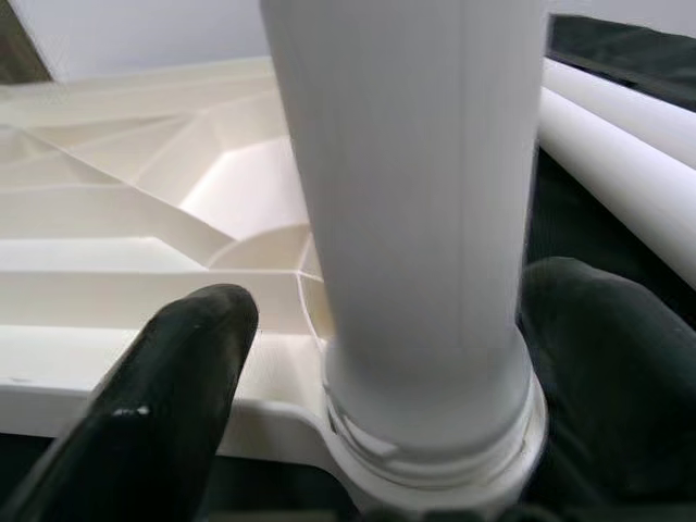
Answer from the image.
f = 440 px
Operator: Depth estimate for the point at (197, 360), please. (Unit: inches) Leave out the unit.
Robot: 2.7
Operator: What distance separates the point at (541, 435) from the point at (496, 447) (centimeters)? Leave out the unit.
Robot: 1.2
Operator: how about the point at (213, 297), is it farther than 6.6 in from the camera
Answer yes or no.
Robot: No.
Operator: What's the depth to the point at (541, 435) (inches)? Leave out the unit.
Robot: 3.3
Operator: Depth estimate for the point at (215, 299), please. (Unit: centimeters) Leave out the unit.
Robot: 8.4
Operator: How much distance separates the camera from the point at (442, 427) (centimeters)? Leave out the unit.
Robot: 7.4
